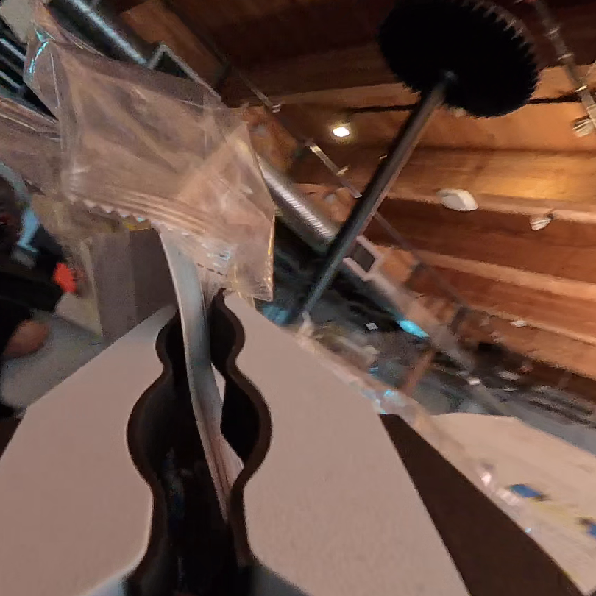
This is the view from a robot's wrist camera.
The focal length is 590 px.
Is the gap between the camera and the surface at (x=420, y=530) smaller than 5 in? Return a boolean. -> true
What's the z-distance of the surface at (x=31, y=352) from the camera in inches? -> 9.6 in
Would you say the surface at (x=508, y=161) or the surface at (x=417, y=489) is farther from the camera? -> the surface at (x=508, y=161)
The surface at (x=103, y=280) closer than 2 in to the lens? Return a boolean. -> false
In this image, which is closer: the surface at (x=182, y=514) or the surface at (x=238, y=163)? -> the surface at (x=182, y=514)
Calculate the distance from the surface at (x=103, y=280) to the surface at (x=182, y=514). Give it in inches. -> 2.4 in
